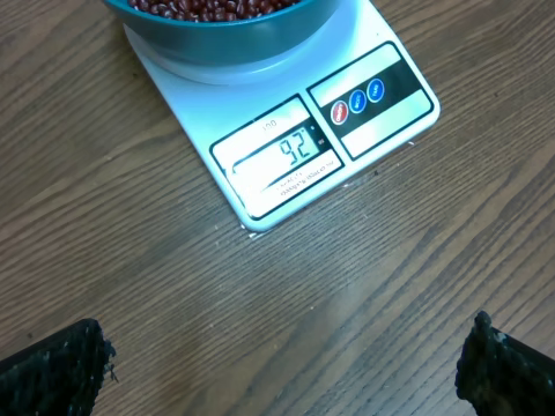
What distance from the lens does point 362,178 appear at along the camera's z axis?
0.249 meters

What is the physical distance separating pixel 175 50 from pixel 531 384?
0.193 metres

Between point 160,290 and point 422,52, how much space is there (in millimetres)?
243

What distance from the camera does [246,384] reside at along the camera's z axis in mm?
227

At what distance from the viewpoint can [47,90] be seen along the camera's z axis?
26.4cm

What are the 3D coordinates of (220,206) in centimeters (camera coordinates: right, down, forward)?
(-3.7, -0.1, 24.7)

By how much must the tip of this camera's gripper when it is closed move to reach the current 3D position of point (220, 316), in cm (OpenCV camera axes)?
(-3.8, 3.3, 13.9)

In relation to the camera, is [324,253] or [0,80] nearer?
[324,253]

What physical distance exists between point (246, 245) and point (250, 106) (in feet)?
0.288

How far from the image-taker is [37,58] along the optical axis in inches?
10.60

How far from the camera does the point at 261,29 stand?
0.167 meters

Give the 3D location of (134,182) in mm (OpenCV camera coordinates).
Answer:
(-94, -17, 251)

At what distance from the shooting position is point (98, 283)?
239 mm

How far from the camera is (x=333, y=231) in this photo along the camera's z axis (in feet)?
0.796

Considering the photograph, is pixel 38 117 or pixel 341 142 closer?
pixel 341 142

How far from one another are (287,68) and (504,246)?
18.3cm

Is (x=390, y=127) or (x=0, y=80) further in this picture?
(x=0, y=80)

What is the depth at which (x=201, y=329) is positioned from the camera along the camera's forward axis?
9.16 inches

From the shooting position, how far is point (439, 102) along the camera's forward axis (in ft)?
0.846

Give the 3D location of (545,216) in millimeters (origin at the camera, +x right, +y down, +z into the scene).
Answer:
(179, 6, 242)

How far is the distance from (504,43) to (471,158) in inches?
3.71

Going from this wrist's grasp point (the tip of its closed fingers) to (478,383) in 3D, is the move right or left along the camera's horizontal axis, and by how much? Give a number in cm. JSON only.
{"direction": "right", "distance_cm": 4.7}

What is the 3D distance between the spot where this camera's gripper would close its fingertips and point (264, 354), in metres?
0.146

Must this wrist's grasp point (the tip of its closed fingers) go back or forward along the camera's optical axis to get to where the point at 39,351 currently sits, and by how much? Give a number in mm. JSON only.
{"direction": "back", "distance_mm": 20}

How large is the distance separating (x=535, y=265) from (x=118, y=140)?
28.8 cm
